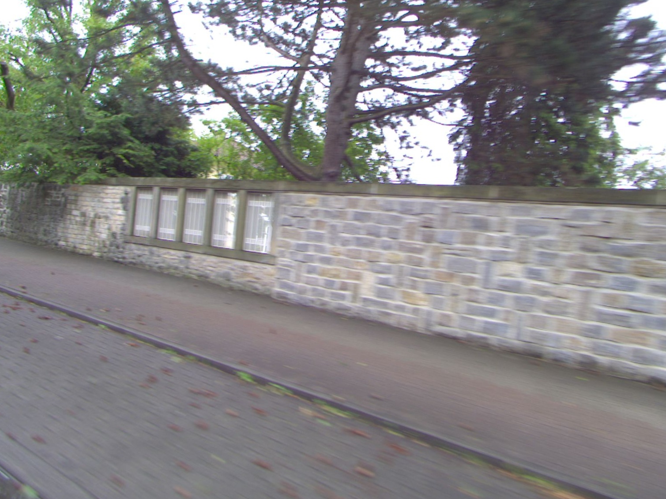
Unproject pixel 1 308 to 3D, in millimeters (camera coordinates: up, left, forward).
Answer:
(-806, 4654, 6148)

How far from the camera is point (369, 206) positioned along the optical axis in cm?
761

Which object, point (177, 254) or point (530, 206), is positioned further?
point (177, 254)

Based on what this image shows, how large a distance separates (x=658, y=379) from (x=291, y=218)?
6171 millimetres

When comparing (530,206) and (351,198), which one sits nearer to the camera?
(530,206)

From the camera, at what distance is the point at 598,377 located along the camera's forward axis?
5.53 metres

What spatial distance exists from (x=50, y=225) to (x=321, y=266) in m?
9.88

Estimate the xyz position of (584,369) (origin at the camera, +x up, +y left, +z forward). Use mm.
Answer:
(-1547, -3382, 5794)

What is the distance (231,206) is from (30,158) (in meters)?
6.62

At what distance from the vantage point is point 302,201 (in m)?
8.36

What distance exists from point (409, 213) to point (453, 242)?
34.9 inches

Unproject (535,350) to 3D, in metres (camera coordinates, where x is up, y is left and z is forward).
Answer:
(-1.38, -2.87, 6.13)

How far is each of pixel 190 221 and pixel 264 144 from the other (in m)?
2.44

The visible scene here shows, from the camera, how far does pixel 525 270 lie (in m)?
6.21

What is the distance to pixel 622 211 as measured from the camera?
567 cm

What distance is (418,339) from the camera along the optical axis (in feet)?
21.8

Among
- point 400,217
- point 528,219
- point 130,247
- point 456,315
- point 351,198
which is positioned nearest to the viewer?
point 528,219

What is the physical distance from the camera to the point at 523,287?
6234 mm

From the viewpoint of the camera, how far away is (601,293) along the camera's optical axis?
575 cm

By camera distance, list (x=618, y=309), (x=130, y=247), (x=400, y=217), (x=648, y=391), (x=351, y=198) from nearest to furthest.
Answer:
1. (x=648, y=391)
2. (x=618, y=309)
3. (x=400, y=217)
4. (x=351, y=198)
5. (x=130, y=247)

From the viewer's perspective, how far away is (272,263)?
341 inches

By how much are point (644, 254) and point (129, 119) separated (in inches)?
469

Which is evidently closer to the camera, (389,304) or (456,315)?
(456,315)
